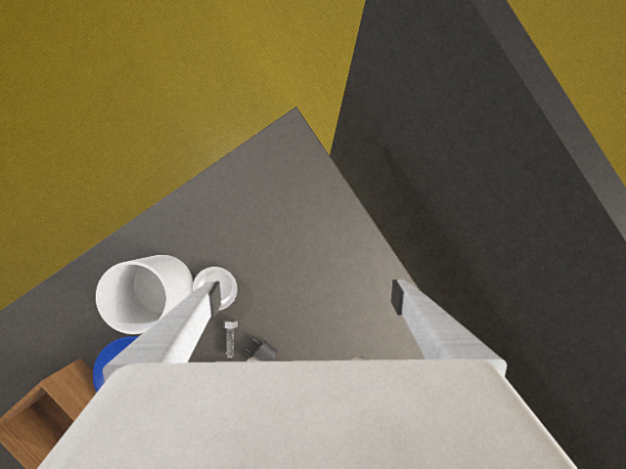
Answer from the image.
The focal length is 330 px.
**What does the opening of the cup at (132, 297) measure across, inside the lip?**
about 8.4 centimetres

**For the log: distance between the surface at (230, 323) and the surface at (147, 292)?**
about 13.4 centimetres

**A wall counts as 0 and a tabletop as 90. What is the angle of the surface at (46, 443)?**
about 0°

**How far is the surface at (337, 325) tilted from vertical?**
about 90°

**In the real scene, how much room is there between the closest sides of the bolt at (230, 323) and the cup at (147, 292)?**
about 6.0 centimetres

